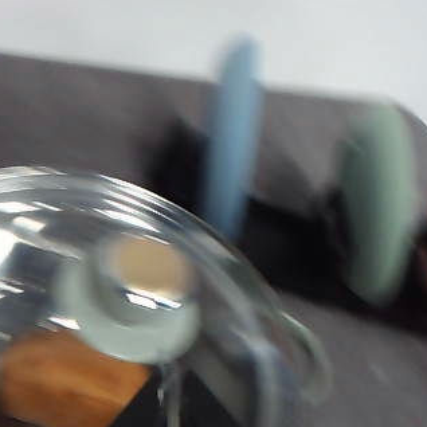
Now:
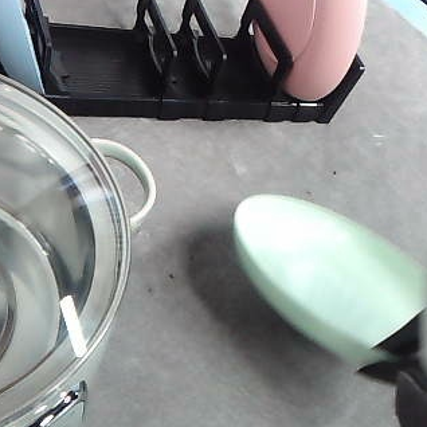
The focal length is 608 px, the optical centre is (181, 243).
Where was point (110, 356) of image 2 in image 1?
out of view
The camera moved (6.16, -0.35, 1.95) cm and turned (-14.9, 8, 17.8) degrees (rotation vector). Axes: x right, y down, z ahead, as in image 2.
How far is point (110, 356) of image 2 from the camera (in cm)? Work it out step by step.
Match in image 1: out of view, so can't triangulate
Depth: about 44.9 cm
